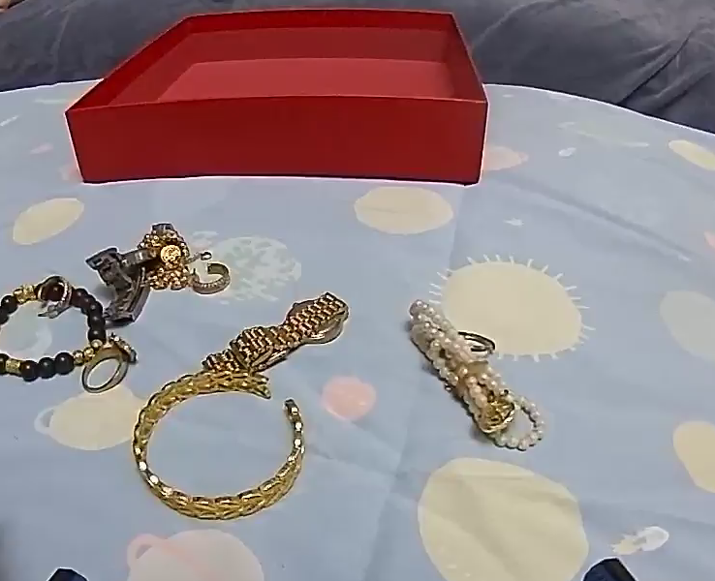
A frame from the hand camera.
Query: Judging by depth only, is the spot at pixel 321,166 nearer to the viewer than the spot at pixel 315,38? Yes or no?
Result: yes
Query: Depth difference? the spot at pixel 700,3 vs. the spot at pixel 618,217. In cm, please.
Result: 60.5
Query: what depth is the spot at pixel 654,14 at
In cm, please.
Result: 84.8
